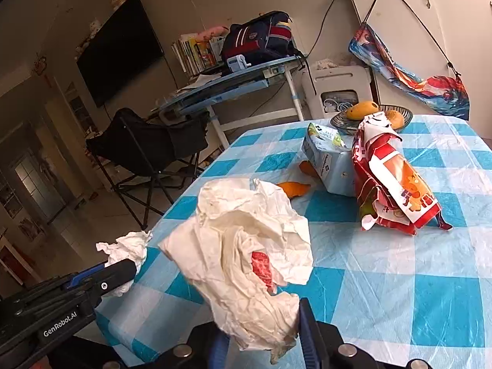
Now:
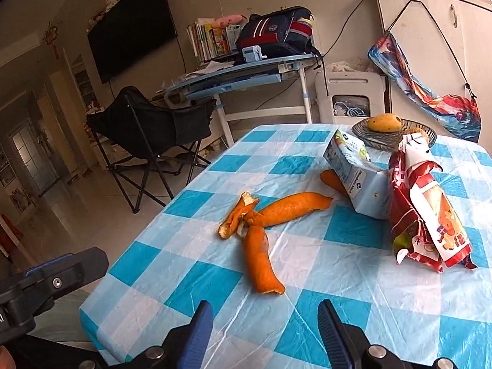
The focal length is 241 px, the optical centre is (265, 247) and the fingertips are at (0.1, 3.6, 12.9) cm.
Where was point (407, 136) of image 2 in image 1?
[369, 116]
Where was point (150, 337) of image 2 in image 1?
[153, 322]
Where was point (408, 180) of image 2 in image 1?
[367, 153]
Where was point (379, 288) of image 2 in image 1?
[352, 256]
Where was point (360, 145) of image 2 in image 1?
[334, 134]
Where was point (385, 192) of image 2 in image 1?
[352, 170]
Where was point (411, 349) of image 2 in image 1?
[385, 308]
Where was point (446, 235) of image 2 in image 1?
[412, 198]
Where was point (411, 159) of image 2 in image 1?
[368, 135]
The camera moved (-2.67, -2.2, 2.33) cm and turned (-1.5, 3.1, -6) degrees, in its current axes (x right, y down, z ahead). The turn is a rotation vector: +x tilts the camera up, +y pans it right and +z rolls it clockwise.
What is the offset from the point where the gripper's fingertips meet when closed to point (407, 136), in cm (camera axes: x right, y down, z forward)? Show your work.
In image 1: (369, 116)
Lens distortion: too large to triangulate
Estimated depth ≈ 17.8 cm
Right of the camera ≈ 13.3 cm
Down from the camera ≈ -10.4 cm
From the fingertips = (right, down, depth) - fingertips = (13.3, -10.4, 17.8) - (0.1, 3.6, 12.9) = (13.2, -14.0, 4.9) cm
If I closed now, would that point be between the fingertips? no
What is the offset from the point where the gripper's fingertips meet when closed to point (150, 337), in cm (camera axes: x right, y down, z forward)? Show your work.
In image 1: (153, 322)
Lens distortion: too large to triangulate
Estimated depth ≈ 17.2 cm
Right of the camera ≈ -9.4 cm
Down from the camera ≈ 7.4 cm
From the fingertips = (right, down, depth) - fingertips = (-9.4, 7.4, 17.2) - (0.1, 3.6, 12.9) = (-9.5, 3.8, 4.3) cm
If I closed now, would that point be between the fingertips? no
